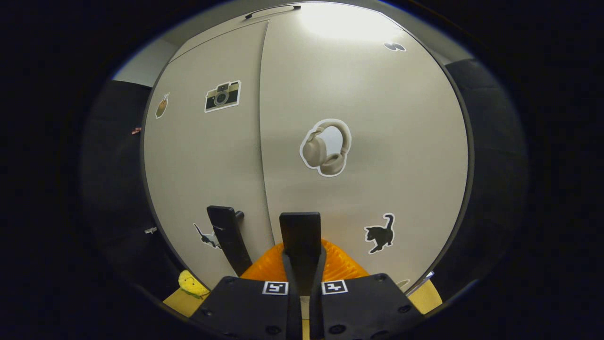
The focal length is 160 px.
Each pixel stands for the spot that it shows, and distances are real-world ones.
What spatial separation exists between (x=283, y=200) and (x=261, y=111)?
102 mm

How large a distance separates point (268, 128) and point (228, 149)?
0.050 meters

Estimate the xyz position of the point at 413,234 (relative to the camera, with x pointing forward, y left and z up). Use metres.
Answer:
(0.138, -0.138, -0.087)

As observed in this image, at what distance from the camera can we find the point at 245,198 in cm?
15.0

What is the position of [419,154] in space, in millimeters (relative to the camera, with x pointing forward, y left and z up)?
(122, -122, 23)

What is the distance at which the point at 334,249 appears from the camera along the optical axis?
115 mm

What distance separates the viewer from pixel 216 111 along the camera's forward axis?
138 millimetres

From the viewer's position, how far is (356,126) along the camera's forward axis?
0.127 meters

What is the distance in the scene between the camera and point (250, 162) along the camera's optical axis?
0.143 m

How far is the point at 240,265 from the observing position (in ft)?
0.422

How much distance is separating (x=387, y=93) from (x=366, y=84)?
24 mm

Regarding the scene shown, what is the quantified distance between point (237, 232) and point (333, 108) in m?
0.158

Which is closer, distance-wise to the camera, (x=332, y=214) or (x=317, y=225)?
(x=317, y=225)

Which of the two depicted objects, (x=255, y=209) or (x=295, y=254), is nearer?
(x=295, y=254)

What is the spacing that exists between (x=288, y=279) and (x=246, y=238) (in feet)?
0.348

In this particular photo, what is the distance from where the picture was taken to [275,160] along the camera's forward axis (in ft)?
0.459

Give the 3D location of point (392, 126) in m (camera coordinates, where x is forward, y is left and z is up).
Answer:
(0.122, -0.087, 0.053)

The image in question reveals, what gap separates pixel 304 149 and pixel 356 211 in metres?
0.085

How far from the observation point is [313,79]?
123 mm

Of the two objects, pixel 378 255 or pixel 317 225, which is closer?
pixel 317 225

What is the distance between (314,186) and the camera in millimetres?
140
